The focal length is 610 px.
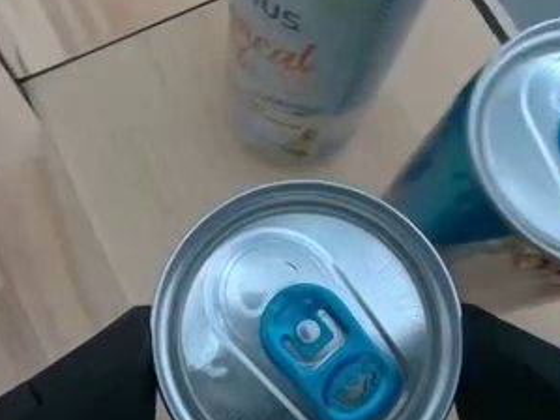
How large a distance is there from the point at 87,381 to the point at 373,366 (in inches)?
1.85

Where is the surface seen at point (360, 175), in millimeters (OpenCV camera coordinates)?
(33, -14, 253)

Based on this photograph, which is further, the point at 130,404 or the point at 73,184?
the point at 73,184

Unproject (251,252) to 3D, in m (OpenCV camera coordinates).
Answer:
(-0.005, 0.007, 0.105)

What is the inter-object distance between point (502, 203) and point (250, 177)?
14.6 cm

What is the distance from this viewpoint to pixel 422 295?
4.09 inches

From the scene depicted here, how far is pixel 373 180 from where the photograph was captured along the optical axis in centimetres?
25.3

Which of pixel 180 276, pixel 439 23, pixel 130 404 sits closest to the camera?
pixel 130 404

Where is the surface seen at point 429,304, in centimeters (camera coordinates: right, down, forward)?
(2.5, 1.6, 10.4)

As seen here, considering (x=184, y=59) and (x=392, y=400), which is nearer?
(x=392, y=400)

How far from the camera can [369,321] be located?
0.10 metres

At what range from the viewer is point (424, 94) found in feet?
0.88

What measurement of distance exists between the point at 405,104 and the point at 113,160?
0.414 feet

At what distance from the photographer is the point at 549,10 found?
1.31 m

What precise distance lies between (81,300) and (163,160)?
80mm

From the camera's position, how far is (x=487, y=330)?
0.09 m

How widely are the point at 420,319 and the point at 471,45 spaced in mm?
205

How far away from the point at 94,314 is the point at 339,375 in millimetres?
200

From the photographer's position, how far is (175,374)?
0.317ft

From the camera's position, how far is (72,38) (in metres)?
0.31

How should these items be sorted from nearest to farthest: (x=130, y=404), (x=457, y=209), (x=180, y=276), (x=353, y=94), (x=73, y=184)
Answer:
(x=130, y=404) < (x=180, y=276) < (x=457, y=209) < (x=353, y=94) < (x=73, y=184)

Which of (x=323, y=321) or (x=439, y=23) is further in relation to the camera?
(x=439, y=23)

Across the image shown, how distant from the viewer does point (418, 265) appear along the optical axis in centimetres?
10.5
